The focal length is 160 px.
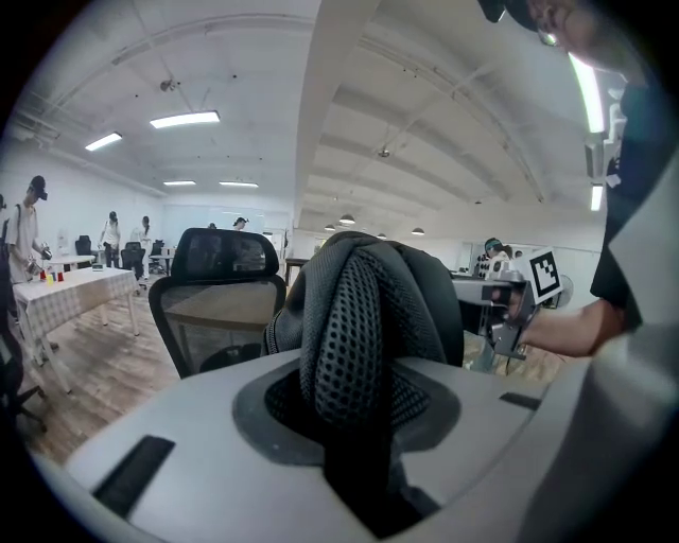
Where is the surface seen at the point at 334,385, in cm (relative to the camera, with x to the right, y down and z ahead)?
(-0.4, 6.2, 7.6)

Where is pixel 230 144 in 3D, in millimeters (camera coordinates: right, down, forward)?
(-2917, -3318, 3063)

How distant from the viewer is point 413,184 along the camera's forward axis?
477.0cm

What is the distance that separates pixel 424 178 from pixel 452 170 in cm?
85.9

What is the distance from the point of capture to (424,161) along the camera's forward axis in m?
3.464

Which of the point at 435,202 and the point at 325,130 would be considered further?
the point at 435,202

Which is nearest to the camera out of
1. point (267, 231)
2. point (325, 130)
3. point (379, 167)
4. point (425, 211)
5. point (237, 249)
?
point (237, 249)

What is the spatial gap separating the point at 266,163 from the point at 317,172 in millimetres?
1664

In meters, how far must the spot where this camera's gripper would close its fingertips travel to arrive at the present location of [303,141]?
1.780

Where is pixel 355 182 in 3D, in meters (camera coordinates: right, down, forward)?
(0.483, -2.955, 4.995)

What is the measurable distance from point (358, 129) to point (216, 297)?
3.883 meters

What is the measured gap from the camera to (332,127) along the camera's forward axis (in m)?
2.718

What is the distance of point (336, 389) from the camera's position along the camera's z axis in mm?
75

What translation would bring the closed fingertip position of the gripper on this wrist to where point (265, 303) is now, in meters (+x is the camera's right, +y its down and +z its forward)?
(-0.337, 0.092, 0.540)

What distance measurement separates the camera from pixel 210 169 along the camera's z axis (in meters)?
3.974

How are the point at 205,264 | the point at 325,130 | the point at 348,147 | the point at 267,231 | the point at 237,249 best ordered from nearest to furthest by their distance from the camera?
the point at 205,264 < the point at 237,249 < the point at 325,130 < the point at 348,147 < the point at 267,231

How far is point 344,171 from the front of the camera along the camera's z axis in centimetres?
463.8

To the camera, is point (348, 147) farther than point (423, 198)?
No

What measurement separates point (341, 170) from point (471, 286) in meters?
5.453

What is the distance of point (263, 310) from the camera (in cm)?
63.9

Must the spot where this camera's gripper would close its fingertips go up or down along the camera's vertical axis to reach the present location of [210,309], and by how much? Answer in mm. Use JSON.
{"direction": "down", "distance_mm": 85}

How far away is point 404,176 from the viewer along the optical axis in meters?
4.423

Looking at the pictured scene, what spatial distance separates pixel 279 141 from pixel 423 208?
19.499ft

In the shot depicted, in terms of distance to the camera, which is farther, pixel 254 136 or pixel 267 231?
pixel 267 231

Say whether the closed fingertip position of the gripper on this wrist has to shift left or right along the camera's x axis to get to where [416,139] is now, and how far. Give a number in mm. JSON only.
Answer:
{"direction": "right", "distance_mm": 1607}

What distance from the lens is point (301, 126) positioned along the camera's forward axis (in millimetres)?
1056

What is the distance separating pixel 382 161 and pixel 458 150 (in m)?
1.936
